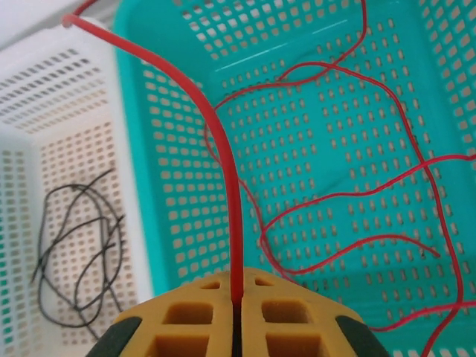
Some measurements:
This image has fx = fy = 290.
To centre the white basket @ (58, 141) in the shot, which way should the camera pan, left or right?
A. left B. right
A. left
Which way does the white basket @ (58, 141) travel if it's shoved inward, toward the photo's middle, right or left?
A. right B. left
A. right
